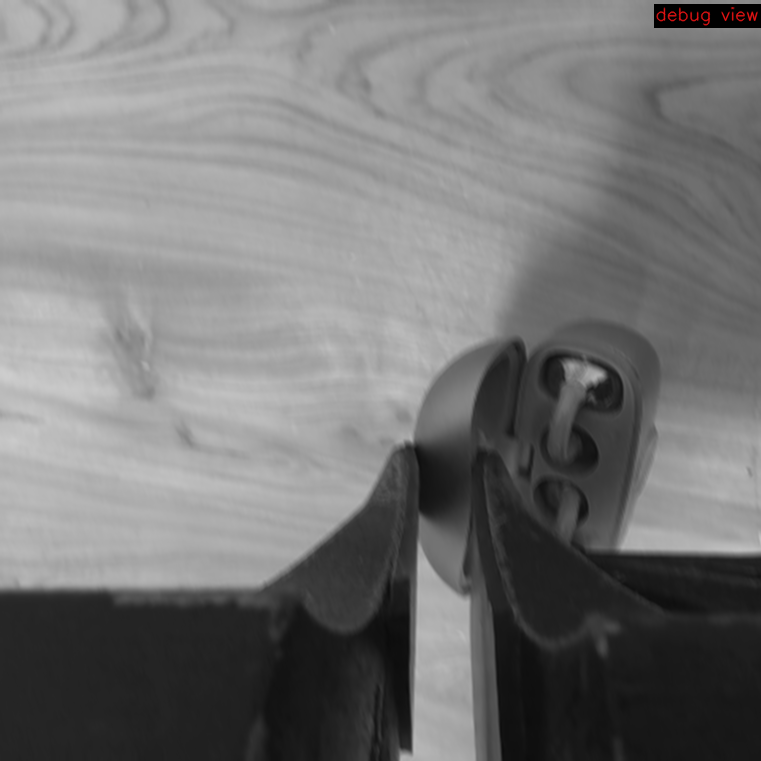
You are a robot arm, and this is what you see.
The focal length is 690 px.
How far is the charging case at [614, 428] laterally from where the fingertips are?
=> Best guess: 1.3 in right.
